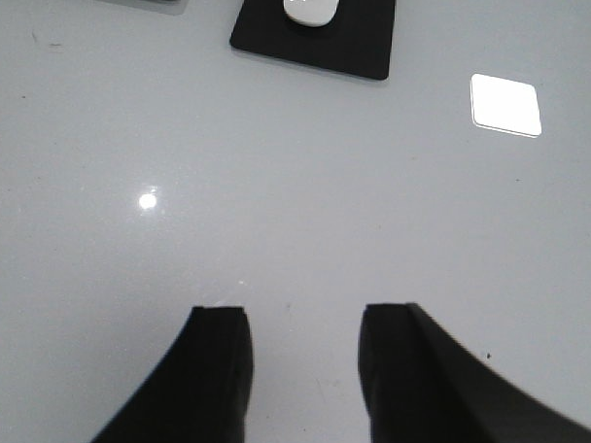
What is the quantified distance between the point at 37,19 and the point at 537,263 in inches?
20.02

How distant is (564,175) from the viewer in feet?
1.49

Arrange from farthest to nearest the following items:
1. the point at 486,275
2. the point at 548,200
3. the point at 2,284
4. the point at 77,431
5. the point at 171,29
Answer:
the point at 171,29, the point at 548,200, the point at 486,275, the point at 2,284, the point at 77,431

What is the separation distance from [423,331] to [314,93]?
392 millimetres

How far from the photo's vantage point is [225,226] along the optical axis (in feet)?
1.24

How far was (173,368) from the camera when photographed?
0.09 metres

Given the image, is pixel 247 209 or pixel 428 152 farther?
pixel 428 152

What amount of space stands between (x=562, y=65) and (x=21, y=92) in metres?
0.55

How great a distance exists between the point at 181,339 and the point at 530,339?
1.112 feet

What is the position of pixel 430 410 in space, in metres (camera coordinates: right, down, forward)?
(0.023, 0.033, 0.084)

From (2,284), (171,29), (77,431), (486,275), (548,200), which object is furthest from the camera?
(171,29)

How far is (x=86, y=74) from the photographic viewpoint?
0.44 meters

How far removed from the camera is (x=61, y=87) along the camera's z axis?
0.43 m

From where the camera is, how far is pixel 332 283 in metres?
0.37

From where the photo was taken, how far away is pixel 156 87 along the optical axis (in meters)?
0.44

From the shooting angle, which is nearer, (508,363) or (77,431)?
(77,431)

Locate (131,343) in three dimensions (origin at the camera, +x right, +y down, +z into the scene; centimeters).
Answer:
(-11.0, 8.2, 32.4)

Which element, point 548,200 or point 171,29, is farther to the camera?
point 171,29

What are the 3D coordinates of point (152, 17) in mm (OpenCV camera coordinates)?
(-146, -208, 487)

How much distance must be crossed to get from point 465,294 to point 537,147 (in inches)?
7.40

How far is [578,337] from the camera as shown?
14.59 inches

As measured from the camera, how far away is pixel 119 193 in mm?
380

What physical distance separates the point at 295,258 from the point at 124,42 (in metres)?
0.28
